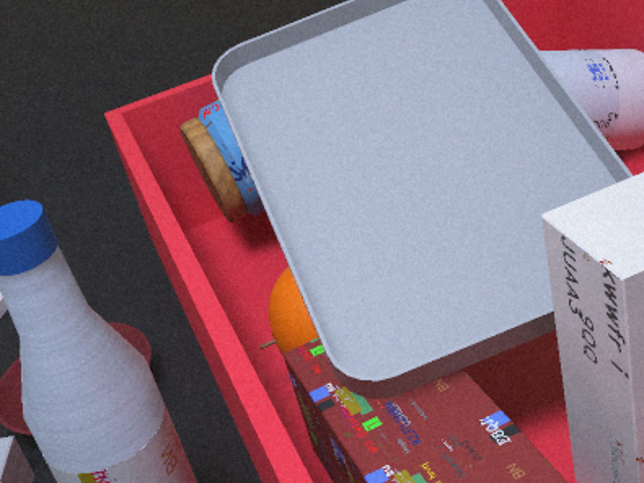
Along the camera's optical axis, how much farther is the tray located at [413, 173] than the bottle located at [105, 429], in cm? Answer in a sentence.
How much farther the tray located at [413, 173] is than the bottle located at [105, 429] from the camera: 13.4 centimetres.
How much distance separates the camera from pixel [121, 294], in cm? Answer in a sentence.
From the viewpoint of this photo, pixel [121, 294] is 76.4 centimetres away.
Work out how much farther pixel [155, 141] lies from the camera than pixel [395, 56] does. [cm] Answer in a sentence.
Subtracting the depth of pixel [395, 56] from that of pixel [155, 141] gives 15.8 centimetres.
